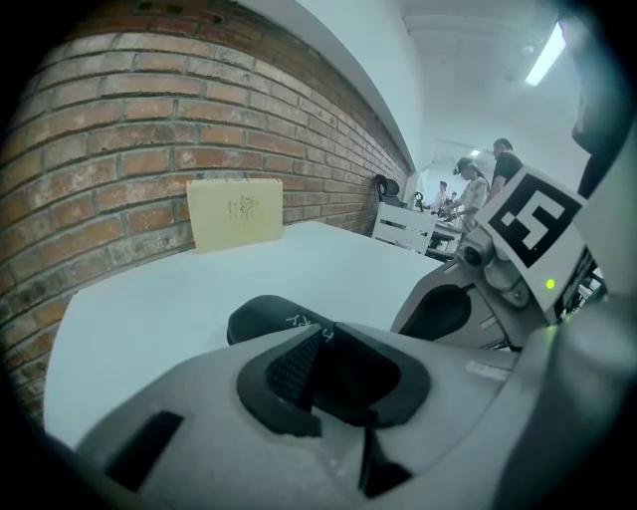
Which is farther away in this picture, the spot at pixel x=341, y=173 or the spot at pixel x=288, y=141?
The spot at pixel x=341, y=173.
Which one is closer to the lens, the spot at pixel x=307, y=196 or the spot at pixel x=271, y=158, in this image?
The spot at pixel x=271, y=158.
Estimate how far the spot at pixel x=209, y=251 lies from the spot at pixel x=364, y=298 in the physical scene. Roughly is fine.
36 cm.
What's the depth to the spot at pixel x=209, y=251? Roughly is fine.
31 cm.
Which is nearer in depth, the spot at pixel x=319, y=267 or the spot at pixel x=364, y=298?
The spot at pixel x=364, y=298.
